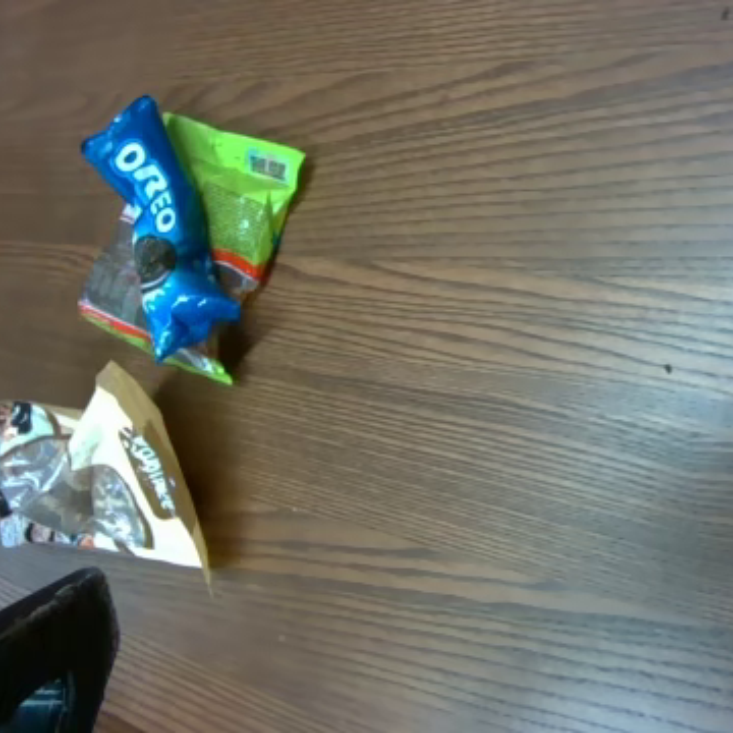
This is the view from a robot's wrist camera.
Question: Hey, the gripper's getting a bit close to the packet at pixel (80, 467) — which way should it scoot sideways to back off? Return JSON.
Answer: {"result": "right"}

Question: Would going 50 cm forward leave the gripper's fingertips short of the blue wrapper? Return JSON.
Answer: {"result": false}

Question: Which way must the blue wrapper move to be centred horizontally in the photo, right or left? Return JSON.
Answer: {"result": "right"}

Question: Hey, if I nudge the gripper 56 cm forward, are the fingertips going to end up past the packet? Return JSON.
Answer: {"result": true}

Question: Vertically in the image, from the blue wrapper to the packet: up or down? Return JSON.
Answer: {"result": "down"}

